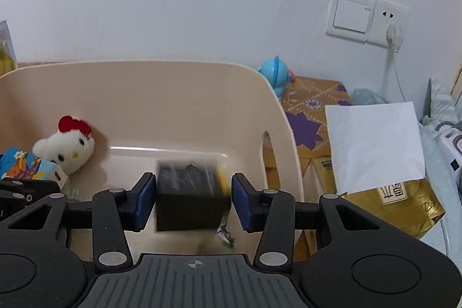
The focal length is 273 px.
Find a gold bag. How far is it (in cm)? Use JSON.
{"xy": [394, 206], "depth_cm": 17.8}
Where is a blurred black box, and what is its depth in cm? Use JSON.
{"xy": [190, 196], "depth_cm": 12.0}
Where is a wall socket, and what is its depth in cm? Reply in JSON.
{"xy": [386, 23], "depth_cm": 38.5}
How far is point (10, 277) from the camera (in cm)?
4.2
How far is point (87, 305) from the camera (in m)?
0.04
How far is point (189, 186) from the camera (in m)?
0.12
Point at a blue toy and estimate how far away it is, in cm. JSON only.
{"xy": [276, 75], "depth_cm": 38.0}
